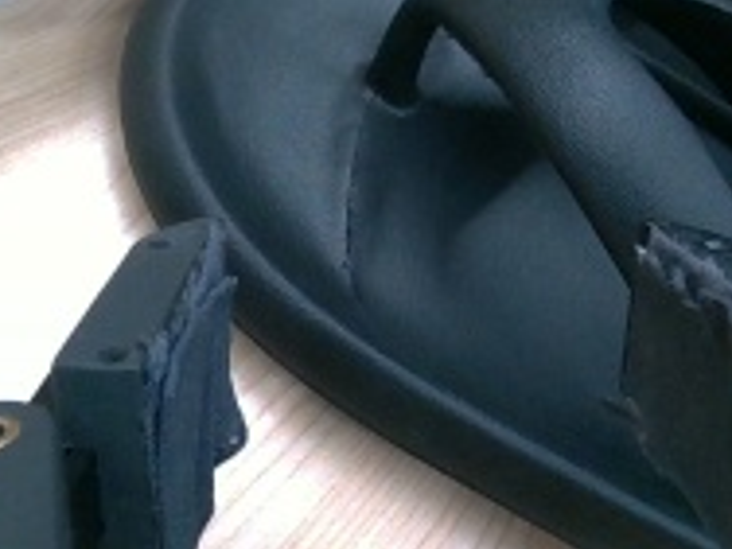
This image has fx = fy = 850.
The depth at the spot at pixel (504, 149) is 19.8 cm.
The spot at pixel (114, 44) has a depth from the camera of 19.5 cm.
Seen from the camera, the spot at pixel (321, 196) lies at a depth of 17.7 cm.
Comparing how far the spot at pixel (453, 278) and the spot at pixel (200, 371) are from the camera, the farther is the spot at pixel (453, 278).
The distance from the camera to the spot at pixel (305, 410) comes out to 17.3 cm.
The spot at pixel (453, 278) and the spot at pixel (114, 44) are 9.5 cm apart.
